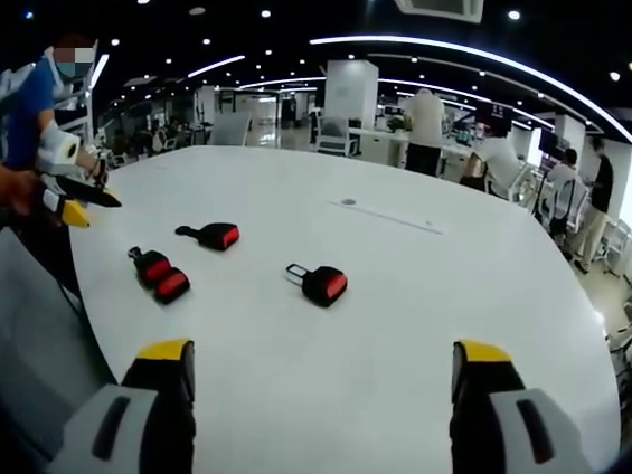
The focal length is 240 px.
How far would I have to move to get from point (x=224, y=299) to point (x=434, y=162) in a straight line?
(A) 2.83 m
(B) 4.42 m
=> (A)
Farther one, point (x=364, y=143) or point (x=434, y=162)?
(A) point (x=364, y=143)
(B) point (x=434, y=162)
=> (A)
Answer this for the image: point (x=224, y=299) closer to the camera than point (x=148, y=132)?
(A) Yes
(B) No
=> (A)
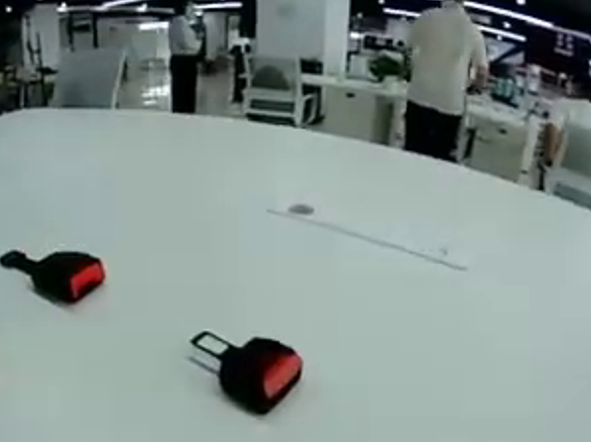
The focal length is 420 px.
How far would I have to move to get from point (x=114, y=96) to point (x=427, y=409) in a straight line?
(A) 2.82 m
(B) 1.59 m
=> (B)
Farther one, point (x=298, y=151) or point (x=187, y=347)?
(A) point (x=298, y=151)
(B) point (x=187, y=347)
=> (A)
Answer this for the image: point (x=270, y=221) closer to the camera than point (x=490, y=331)?
(A) Yes
(B) No
=> (B)
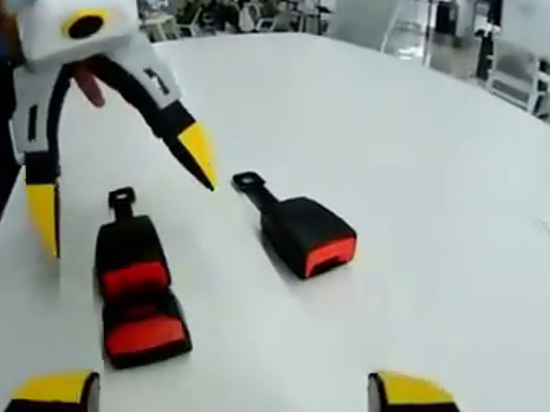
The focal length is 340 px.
How far would I have to move to get from point (x=93, y=184) to point (x=25, y=83) in a straight line?
(A) 0.52 m
(B) 0.85 m
(C) 0.31 m
(D) 0.19 m
=> (D)
Farther one, point (x=451, y=229) or point (x=229, y=377)?
(A) point (x=229, y=377)
(B) point (x=451, y=229)
=> (B)
Answer this for the image: point (x=26, y=156) closer to the camera than point (x=253, y=115)?
(A) No
(B) Yes
=> (B)
